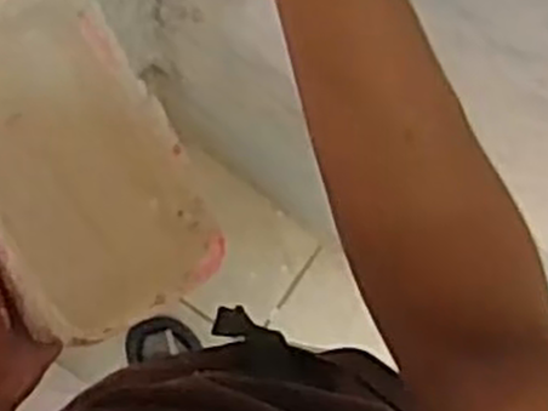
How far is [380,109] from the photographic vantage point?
15.72 inches

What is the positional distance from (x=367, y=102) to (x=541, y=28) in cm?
26.2

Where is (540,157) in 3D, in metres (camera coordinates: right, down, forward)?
(0.219, -0.040, 0.804)

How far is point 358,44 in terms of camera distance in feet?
1.290

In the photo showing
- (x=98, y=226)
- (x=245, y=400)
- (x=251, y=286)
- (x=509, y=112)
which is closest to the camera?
(x=245, y=400)

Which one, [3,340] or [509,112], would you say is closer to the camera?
[3,340]

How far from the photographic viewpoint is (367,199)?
0.414 metres

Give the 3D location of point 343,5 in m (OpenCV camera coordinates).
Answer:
(0.028, -0.081, 0.388)

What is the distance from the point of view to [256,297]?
1.586m

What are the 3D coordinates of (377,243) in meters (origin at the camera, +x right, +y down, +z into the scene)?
(0.045, 0.016, 0.418)

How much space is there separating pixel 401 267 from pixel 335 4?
114mm

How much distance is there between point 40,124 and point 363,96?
0.790 feet

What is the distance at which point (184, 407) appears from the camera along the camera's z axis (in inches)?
19.68

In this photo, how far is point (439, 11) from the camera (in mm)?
681

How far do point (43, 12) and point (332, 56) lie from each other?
198mm

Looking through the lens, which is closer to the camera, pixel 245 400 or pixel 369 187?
pixel 369 187

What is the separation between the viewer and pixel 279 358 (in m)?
0.607

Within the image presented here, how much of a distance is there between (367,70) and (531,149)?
0.441 meters

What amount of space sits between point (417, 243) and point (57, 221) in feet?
0.765

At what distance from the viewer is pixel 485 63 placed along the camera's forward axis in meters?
0.725

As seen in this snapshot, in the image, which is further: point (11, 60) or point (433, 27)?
point (433, 27)

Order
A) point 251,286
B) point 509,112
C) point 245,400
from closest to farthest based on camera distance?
1. point 245,400
2. point 509,112
3. point 251,286

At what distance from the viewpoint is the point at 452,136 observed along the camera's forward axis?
0.404 metres
